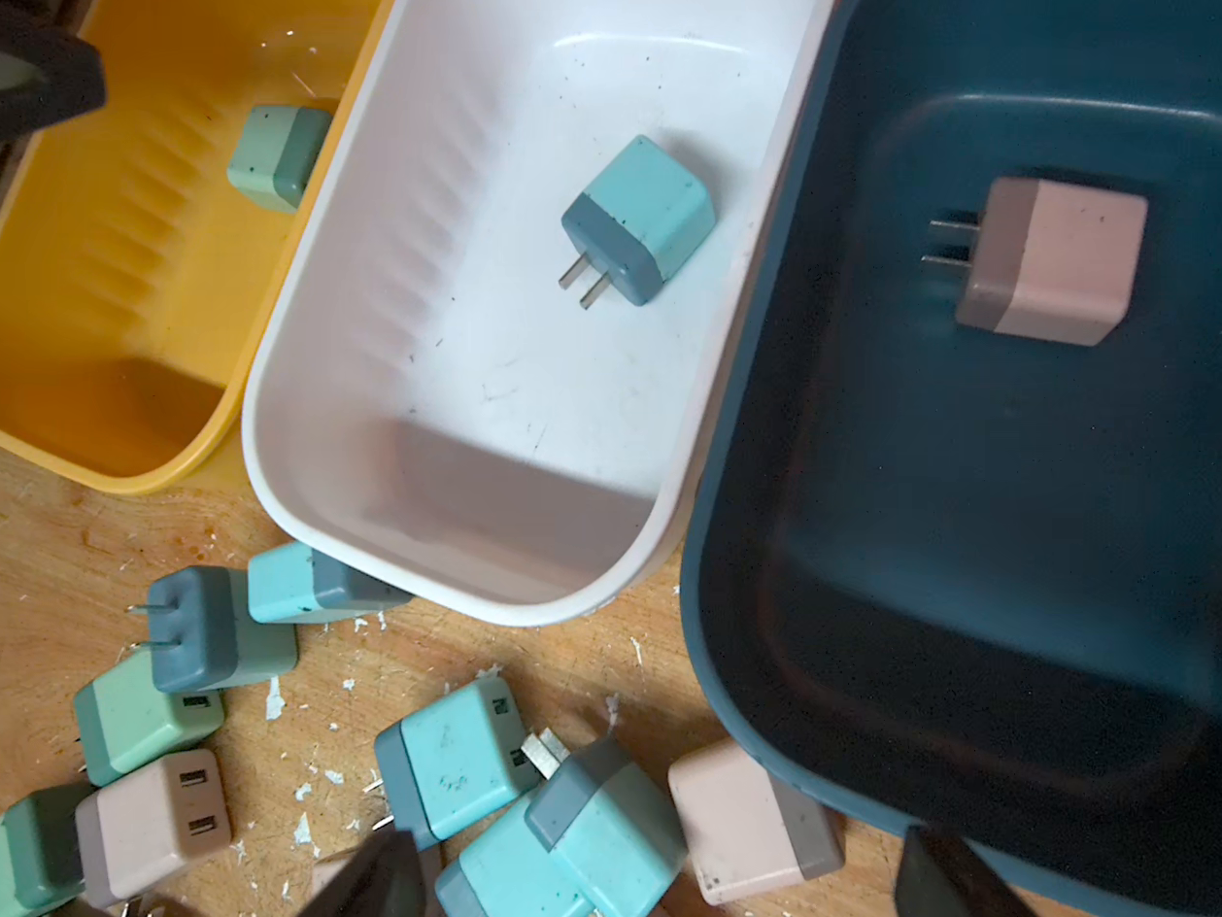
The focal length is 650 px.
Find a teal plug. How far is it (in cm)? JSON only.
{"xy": [636, 223], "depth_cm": 24.3}
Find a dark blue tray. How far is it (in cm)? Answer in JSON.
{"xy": [1083, 595], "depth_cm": 20.8}
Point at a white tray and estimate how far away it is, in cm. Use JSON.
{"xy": [475, 425], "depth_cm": 27.8}
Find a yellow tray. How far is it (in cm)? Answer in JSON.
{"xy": [125, 284], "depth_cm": 32.9}
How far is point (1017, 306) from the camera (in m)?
0.21
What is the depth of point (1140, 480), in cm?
21.0
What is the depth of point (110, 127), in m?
0.31
